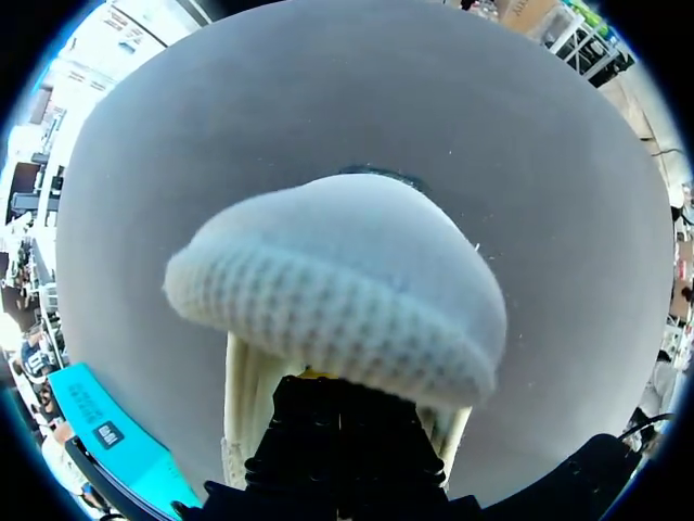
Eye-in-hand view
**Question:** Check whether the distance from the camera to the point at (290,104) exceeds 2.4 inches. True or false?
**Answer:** true

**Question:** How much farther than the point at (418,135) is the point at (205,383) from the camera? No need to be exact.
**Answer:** Relative to the camera, the point at (205,383) is deeper than the point at (418,135) by 1 inch.

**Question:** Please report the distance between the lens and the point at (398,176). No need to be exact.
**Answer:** The camera is separated from the point at (398,176) by 5 inches.

